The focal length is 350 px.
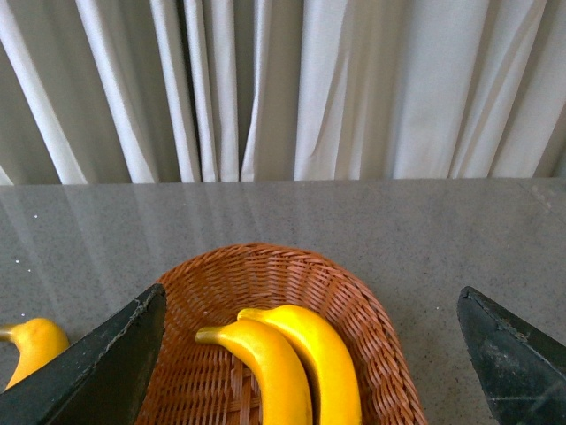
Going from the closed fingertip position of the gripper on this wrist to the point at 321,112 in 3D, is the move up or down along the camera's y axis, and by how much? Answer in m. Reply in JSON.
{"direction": "up", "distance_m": 0.189}

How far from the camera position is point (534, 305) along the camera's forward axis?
1.308ft

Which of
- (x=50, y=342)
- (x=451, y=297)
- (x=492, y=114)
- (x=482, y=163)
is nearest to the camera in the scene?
(x=50, y=342)

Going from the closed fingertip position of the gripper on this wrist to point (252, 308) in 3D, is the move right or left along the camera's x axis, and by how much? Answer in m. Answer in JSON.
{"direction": "left", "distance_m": 0.039}

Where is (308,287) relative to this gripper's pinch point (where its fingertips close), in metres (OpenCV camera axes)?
(0.019, 0.053, 0.276)

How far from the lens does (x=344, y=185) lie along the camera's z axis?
0.644 meters

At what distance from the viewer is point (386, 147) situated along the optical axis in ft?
2.131

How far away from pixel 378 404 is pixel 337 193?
1.308 ft

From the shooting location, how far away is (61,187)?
652 mm

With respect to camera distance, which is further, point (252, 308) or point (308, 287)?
point (308, 287)

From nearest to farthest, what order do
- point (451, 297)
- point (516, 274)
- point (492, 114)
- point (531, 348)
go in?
point (531, 348) < point (451, 297) < point (516, 274) < point (492, 114)

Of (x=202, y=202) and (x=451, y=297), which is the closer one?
(x=451, y=297)

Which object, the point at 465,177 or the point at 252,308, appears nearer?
the point at 252,308

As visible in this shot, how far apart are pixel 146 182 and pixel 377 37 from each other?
1.550ft

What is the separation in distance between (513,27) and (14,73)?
2.490 feet

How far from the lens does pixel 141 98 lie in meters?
0.604

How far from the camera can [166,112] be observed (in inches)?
24.34

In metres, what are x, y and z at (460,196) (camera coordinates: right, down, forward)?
(0.305, -0.036, 0.605)

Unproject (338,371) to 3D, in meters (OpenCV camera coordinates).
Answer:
(0.043, 0.122, 0.276)

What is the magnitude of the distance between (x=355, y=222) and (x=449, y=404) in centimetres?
28.5

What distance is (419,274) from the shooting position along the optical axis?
44.5cm

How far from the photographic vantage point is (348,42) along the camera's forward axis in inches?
19.76

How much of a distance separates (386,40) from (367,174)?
0.233 m

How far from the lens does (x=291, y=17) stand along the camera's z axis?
1.705 ft

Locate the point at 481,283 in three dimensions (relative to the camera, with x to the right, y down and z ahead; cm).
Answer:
(24.2, 8.2, 42.7)

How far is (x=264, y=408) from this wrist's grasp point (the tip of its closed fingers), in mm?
199
